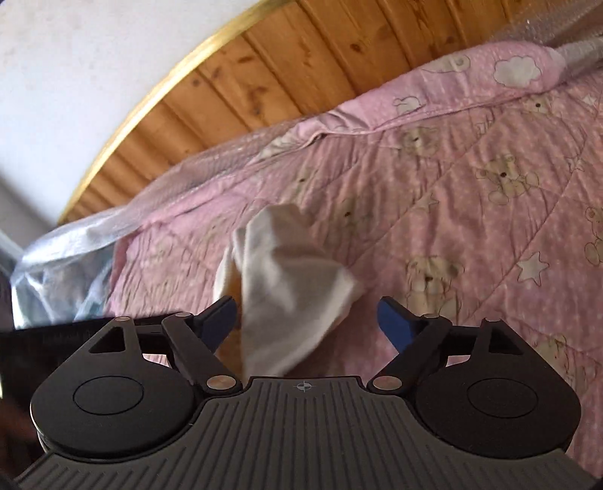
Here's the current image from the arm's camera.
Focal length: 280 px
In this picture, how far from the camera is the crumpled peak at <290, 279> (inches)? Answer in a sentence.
It's 8.4in away.
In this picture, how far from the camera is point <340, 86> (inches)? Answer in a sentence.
It's 14.5in away.
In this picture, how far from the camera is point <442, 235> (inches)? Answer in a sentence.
It's 8.9in away.
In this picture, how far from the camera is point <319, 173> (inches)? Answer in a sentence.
It's 14.1in away.
